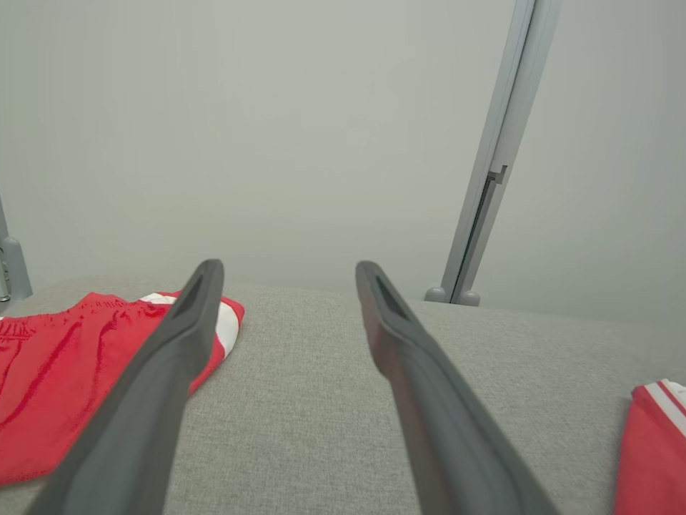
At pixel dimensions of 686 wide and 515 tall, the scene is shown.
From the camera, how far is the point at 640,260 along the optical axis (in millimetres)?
753

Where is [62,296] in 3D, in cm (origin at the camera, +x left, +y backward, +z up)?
(33.0, -37.8, -4.7)

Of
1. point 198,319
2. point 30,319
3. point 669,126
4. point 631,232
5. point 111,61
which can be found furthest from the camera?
point 631,232

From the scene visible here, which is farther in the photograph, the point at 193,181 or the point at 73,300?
the point at 193,181

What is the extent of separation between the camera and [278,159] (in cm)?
66.2

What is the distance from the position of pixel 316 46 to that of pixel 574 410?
0.60 meters

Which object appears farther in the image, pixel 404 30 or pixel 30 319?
pixel 404 30

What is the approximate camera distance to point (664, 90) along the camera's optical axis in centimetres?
62.6

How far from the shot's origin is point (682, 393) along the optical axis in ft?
0.96

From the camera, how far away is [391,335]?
3.17 inches

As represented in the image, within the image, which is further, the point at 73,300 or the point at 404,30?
the point at 404,30

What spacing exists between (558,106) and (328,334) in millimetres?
583

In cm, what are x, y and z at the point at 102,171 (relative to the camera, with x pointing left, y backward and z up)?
(49.0, -66.0, 17.6)

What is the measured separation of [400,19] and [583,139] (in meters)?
0.39

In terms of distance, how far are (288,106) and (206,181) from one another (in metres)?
0.22

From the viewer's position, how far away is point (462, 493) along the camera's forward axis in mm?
55

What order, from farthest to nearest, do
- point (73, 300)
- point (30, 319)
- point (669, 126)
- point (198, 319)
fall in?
point (669, 126)
point (73, 300)
point (30, 319)
point (198, 319)

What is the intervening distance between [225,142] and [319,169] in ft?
0.62

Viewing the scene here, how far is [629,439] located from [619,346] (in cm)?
18.3

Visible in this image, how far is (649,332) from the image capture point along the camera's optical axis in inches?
18.63

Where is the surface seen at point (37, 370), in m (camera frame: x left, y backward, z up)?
(0.215, -0.223, -0.081)

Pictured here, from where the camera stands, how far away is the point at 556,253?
2.458 feet

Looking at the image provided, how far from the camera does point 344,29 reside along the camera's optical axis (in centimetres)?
57.7
